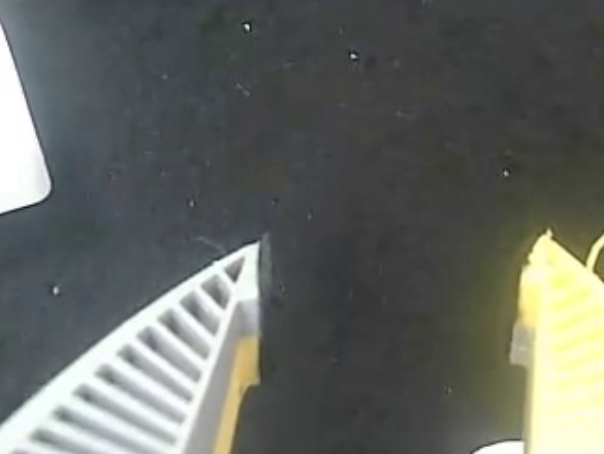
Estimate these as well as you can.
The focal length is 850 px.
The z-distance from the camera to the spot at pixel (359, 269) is 193 millimetres.
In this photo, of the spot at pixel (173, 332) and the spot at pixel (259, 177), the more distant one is the spot at pixel (259, 177).
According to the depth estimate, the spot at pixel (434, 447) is 182 millimetres from the camera.
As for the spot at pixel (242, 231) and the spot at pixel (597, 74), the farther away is the spot at pixel (597, 74).
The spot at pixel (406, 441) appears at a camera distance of 181 millimetres.
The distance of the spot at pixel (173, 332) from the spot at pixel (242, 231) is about 85 millimetres.
